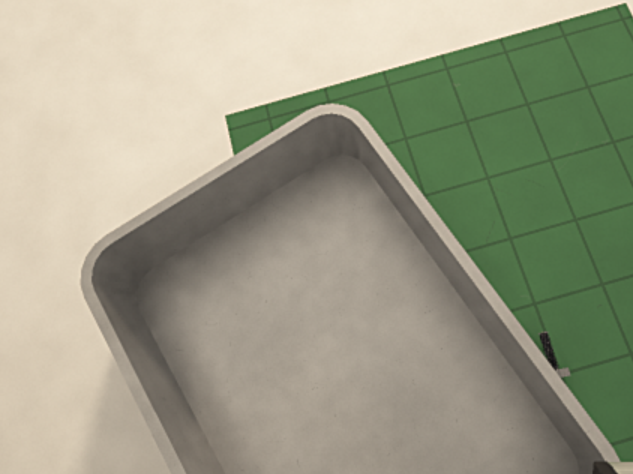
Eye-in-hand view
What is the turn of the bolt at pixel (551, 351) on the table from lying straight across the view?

79 degrees

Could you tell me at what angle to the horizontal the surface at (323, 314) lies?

0 degrees

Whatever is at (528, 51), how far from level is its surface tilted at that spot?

0 degrees

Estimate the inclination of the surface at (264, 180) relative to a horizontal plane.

90 degrees

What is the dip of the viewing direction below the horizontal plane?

72 degrees

